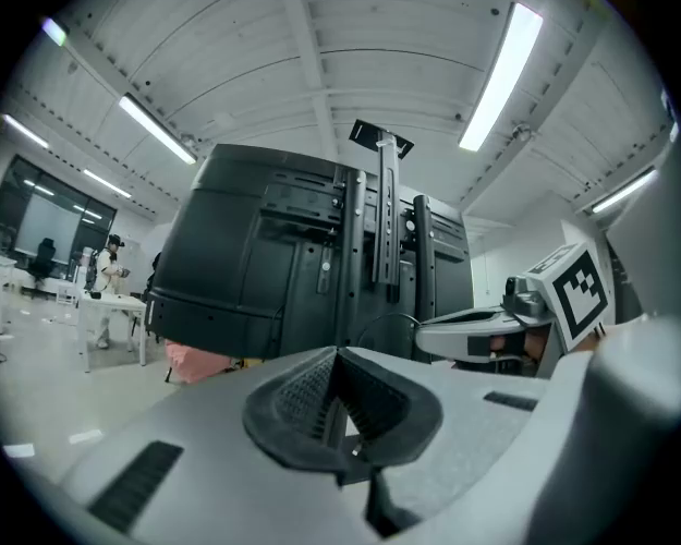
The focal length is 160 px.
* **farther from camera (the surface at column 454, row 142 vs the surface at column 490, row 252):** surface at column 490, row 252
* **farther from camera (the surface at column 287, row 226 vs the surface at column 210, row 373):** surface at column 210, row 373
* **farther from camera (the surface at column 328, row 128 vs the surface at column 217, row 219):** surface at column 328, row 128
